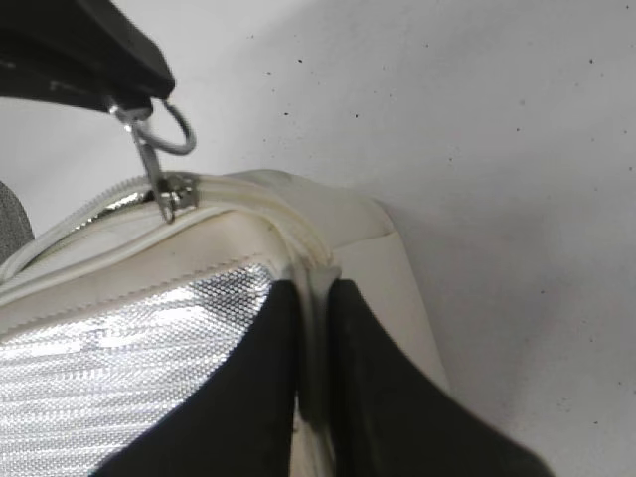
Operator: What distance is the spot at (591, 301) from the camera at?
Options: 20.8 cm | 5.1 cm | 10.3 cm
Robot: 20.8 cm
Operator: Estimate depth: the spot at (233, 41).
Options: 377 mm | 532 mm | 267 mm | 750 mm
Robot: 267 mm
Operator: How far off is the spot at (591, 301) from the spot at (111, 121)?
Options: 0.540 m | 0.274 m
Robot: 0.274 m
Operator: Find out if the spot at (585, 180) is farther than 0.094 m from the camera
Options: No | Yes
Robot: Yes
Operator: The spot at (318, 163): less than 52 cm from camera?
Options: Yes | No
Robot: Yes
